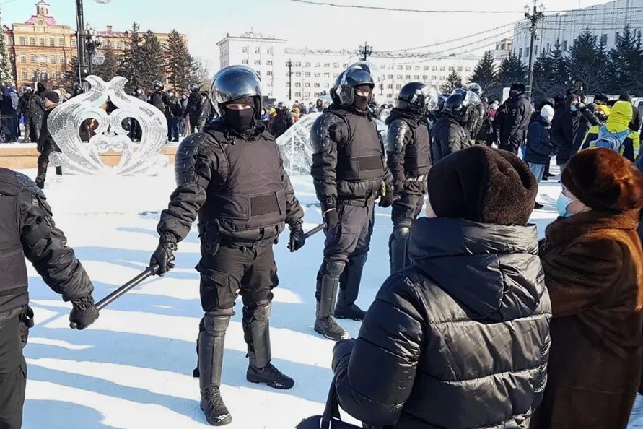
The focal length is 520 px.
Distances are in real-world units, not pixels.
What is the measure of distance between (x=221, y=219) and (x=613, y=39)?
2610 inches

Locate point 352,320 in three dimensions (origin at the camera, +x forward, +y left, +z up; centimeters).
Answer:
(477, -28, -96)

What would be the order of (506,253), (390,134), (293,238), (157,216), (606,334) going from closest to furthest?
1. (506,253)
2. (606,334)
3. (293,238)
4. (390,134)
5. (157,216)

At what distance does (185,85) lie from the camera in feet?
155

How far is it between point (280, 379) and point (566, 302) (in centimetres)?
213

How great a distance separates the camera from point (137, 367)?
12.4ft

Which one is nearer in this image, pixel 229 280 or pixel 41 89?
pixel 229 280

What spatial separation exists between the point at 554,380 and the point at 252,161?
6.46 feet

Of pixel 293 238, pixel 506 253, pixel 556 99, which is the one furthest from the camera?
pixel 556 99

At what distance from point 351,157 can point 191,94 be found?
13.4 meters

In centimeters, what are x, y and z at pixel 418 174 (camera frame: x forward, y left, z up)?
(520, -96, 40)

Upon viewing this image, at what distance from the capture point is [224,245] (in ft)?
10.3

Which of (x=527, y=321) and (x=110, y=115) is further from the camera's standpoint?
(x=110, y=115)

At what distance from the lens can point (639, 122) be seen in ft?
32.0

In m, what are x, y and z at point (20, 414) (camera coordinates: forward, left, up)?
(2.18, 1.25, -0.83)

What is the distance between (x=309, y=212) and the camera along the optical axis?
9133 millimetres

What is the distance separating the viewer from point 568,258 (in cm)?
202

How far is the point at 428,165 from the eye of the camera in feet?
17.5

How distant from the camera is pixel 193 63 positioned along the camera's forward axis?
54.0 metres

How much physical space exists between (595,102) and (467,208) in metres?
12.7

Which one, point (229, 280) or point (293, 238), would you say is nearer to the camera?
point (229, 280)

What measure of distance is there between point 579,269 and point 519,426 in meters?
0.69

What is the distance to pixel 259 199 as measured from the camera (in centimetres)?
318
